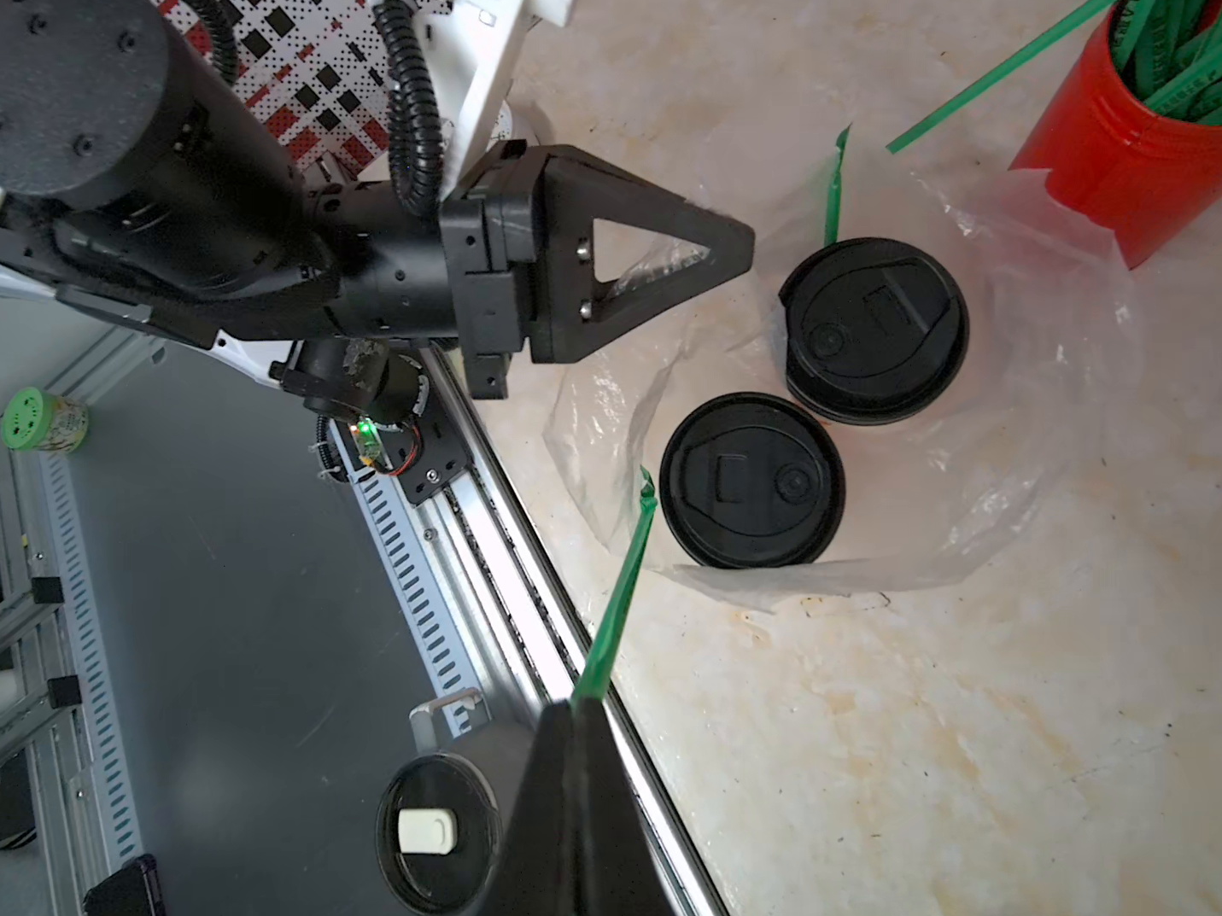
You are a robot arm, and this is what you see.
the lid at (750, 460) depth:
11.1 inches
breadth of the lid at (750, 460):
3.4 inches
